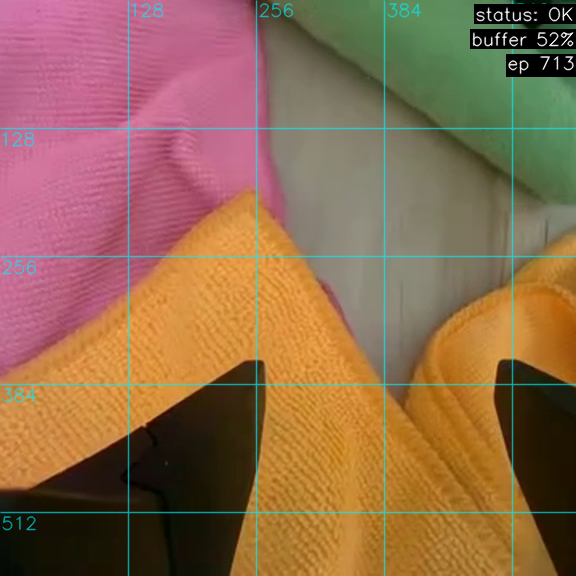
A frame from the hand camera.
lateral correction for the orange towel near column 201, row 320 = Left.
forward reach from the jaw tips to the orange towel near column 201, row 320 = 4 centimeters.
